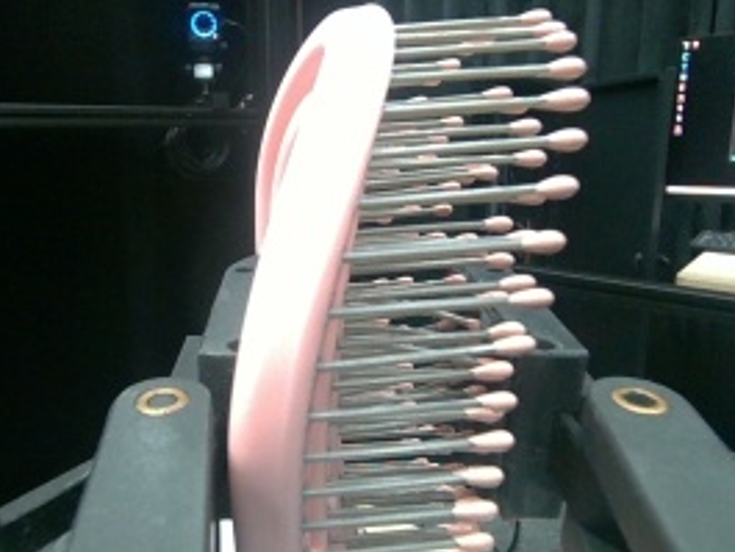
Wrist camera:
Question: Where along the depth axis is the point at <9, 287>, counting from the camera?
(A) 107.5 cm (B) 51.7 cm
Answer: (A)

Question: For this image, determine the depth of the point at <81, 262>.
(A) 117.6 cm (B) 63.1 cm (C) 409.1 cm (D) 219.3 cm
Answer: (A)

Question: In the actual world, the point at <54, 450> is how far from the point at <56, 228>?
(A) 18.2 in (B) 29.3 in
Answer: (A)

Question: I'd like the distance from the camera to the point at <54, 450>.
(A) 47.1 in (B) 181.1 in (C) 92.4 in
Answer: (A)

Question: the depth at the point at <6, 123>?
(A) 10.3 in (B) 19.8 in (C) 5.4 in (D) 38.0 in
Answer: (D)

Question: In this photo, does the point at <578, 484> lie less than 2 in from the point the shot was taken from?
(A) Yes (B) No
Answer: (B)

